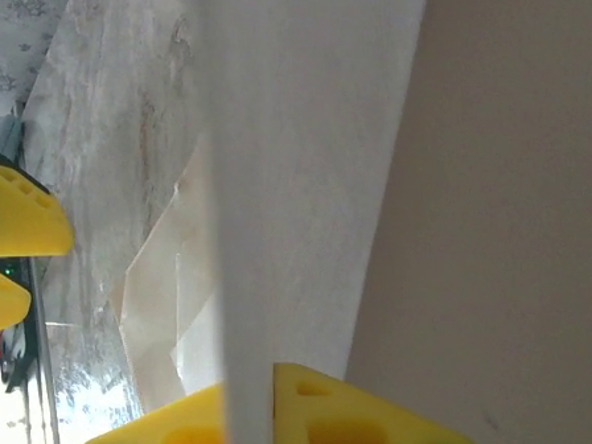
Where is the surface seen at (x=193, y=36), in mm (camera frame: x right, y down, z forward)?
(-66, -119, 323)

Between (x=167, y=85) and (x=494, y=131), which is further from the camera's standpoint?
(x=167, y=85)

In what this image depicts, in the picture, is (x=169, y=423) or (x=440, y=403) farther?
(x=440, y=403)

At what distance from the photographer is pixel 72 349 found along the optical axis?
1.257ft

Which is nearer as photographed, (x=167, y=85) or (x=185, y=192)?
(x=185, y=192)

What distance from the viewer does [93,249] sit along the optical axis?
384mm

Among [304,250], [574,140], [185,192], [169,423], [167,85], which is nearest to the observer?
[169,423]

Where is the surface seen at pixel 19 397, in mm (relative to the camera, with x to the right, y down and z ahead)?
(-248, 157, 454)

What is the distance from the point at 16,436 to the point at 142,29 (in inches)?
14.29

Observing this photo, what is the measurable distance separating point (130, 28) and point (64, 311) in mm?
236

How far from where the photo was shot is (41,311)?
44.9 centimetres

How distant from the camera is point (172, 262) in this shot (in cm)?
29.1

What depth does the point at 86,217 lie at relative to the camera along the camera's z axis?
0.408 metres

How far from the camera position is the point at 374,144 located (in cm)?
19.2

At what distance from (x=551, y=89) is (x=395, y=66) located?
2.27 inches

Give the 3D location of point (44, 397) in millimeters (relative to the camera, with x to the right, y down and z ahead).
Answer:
(-202, 141, 408)

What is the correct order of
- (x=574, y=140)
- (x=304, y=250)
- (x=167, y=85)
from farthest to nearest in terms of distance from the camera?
(x=167, y=85) → (x=304, y=250) → (x=574, y=140)

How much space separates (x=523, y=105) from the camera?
155 millimetres

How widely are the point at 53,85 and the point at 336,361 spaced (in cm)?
50.7

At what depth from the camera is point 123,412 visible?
12.12 inches

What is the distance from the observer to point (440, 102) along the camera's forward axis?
177 millimetres

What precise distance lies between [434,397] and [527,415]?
28mm
